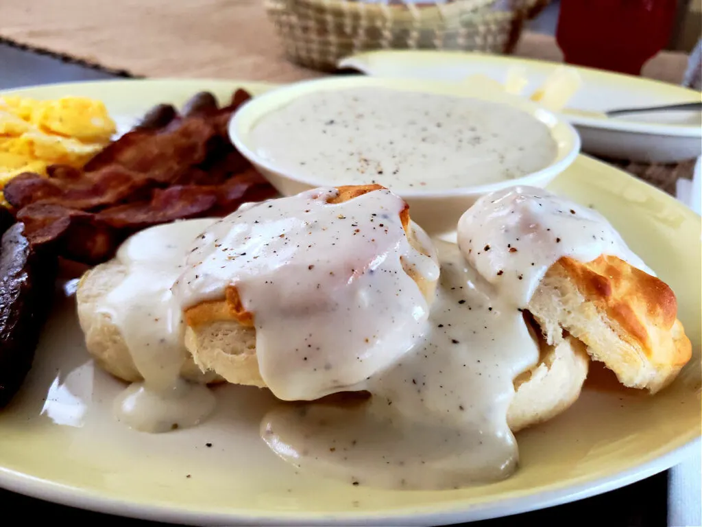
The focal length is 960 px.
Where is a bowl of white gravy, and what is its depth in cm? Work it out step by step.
Position in the image: (403, 141)
Edge pixels: (229, 129), (577, 151)
Apparent size = √((577 - 229)² + (151 - 129)²) = 349 px
Real size ≈ 12.1 cm
Depth = focal length × real size / apparent size = 960 × 12.1 / 349 = 33.3 cm
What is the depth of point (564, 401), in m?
0.254
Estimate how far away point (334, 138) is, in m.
0.332
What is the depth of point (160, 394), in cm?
25.7
